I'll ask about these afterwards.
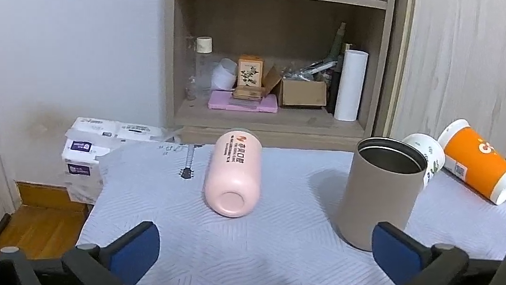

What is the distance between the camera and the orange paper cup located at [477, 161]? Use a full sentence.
The orange paper cup located at [477, 161] has a depth from the camera of 45.4 cm.
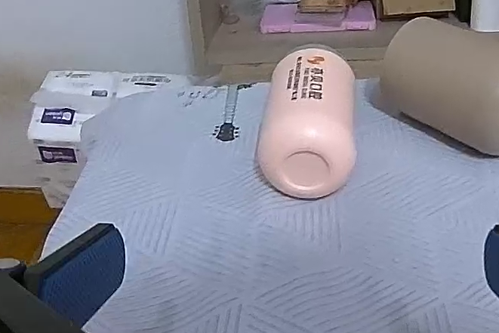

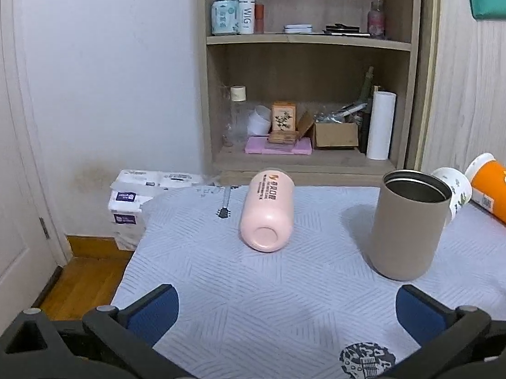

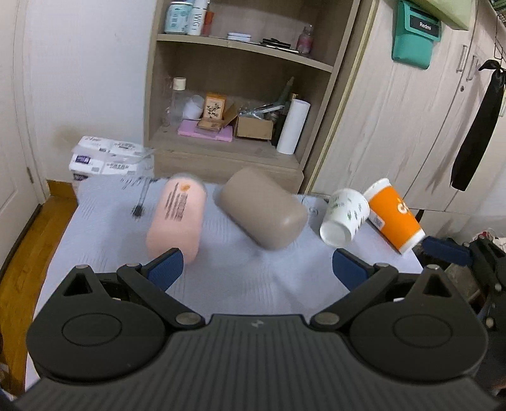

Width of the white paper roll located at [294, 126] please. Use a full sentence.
To grasp the white paper roll located at [294, 126], the gripper must open about 6.0 cm.
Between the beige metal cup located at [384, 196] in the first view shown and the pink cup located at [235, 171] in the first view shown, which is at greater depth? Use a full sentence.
Looking at the beige metal cup located at [384, 196] in the first view shown and the pink cup located at [235, 171] in the first view shown, the one further back is the pink cup.
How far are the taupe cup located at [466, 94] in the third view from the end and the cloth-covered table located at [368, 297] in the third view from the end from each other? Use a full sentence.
The distance separating the taupe cup located at [466, 94] in the third view from the end and the cloth-covered table located at [368, 297] in the third view from the end is roughly 15.5 cm.
